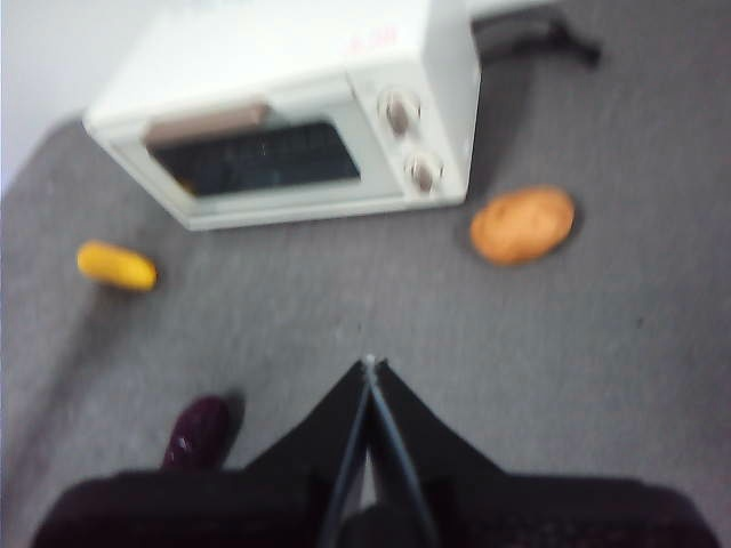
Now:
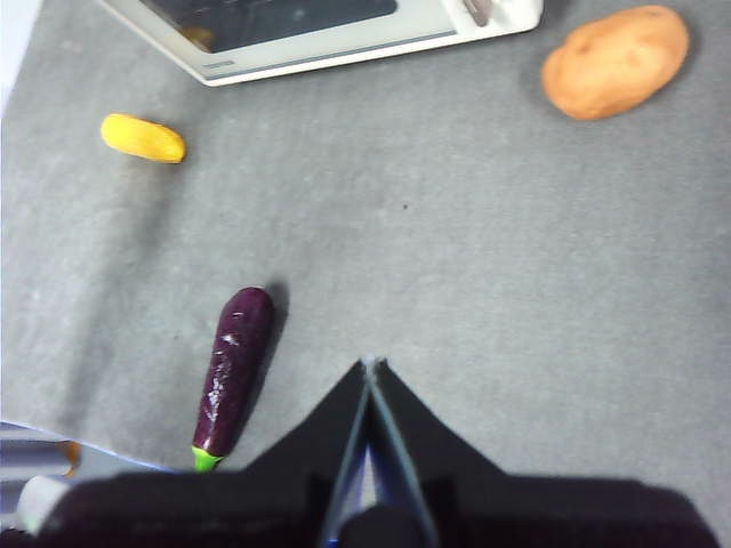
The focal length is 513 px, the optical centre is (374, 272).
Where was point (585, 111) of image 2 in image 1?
[503, 256]
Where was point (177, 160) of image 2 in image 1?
[148, 286]
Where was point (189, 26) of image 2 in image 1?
[185, 176]
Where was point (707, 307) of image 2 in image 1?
[608, 406]
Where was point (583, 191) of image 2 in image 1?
[505, 316]
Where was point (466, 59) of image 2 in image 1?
[411, 219]
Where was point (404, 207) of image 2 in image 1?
[358, 328]
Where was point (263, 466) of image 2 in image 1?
on the gripper
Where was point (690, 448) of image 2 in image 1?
hidden
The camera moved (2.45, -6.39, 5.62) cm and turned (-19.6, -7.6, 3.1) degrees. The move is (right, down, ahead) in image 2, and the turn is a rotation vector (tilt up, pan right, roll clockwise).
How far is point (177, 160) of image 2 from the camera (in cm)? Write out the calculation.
In image 1: (148, 286)
Lens distortion: small
Corrected for the turn = (148, 286) rotated by (19.6, 7.6, -3.1) degrees = (214, 119)
Shift in y = 119 - 160 = -41 px
Pixels from centre = 119 - 272 = -153 px
Depth = (focal length × move down - pixels from centre × move ahead) / shift = (513 × (-6.39) - (-153) × 5.62) / (-41) = (-3278.07 - (-859.86)) / (-41) = -2418.21 / (-41) = 59.0 cm
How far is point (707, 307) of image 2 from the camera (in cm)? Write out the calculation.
In image 1: (608, 406)
Lens distortion: small
Corrected for the turn = (608, 406) rotated by (19.6, 7.6, -3.1) degrees = (691, 215)
Shift in y = 215 - 307 = -92 px
Pixels from centre = 215 - 272 = -57 px
Depth = (focal length × move down - pixels from centre × move ahead) / shift = (513 × (-6.39) - (-57) × 5.62) / (-92) = (-3278.07 - (-320.34)) / (-92) = -2957.73 / (-92) = 32.1 cm
